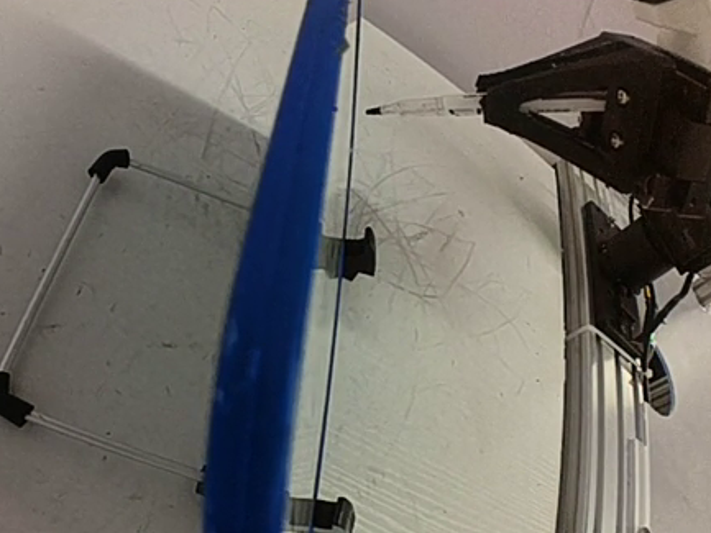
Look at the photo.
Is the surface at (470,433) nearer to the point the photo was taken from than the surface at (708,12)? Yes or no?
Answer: no
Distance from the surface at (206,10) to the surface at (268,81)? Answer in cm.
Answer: It's about 9.5 centimetres.
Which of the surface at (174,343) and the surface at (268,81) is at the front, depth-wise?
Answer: The surface at (174,343), I think.
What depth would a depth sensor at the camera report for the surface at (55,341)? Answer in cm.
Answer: I'd say 22.2 centimetres.
